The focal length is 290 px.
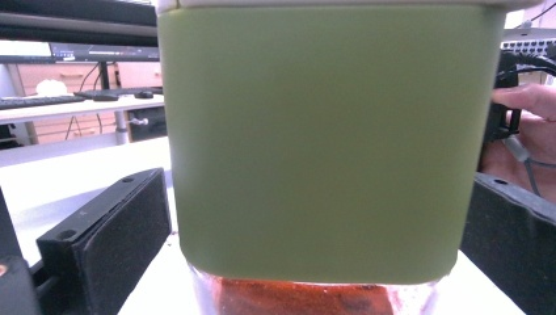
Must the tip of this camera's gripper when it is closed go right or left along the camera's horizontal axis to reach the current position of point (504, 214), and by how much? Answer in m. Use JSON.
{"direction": "right", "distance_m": 0.047}

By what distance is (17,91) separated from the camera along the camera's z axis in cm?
196.2

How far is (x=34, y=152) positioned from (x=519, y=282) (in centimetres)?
171.2

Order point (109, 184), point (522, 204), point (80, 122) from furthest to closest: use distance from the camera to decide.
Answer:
1. point (80, 122)
2. point (109, 184)
3. point (522, 204)

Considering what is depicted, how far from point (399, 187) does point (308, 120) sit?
0.02 m

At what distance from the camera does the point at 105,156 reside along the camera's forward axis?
1.205 feet

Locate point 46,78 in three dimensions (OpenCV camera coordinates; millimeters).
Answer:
(-1611, -555, 1963)

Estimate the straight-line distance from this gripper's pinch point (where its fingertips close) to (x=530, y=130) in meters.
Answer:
0.23

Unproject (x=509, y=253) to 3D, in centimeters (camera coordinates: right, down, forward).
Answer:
(5.7, 2.4, 6.9)

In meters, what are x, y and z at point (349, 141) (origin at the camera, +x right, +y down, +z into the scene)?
(0.011, -0.003, 0.043)

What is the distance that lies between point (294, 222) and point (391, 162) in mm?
17

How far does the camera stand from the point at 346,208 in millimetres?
41

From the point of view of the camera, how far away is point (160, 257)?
0.17 metres

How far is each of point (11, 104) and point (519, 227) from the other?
1409mm

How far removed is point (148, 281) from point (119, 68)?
2.42m

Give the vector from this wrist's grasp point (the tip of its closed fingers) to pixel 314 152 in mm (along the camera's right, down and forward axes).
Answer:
(-4, -8, -70)

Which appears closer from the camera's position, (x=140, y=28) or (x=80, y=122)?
(x=140, y=28)

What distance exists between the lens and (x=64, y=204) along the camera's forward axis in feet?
0.79

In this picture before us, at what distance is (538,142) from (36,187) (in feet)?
1.47

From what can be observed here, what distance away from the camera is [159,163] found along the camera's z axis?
1.124 ft

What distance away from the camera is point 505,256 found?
0.07 metres

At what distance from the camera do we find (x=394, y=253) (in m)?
0.04

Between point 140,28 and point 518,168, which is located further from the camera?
point 518,168

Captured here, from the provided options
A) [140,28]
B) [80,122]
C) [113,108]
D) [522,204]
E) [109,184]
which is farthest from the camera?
[80,122]

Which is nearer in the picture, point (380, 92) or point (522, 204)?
point (380, 92)

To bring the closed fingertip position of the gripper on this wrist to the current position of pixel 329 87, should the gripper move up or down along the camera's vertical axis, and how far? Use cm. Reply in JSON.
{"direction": "up", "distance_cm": 1.6}

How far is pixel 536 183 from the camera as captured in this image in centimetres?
23.0
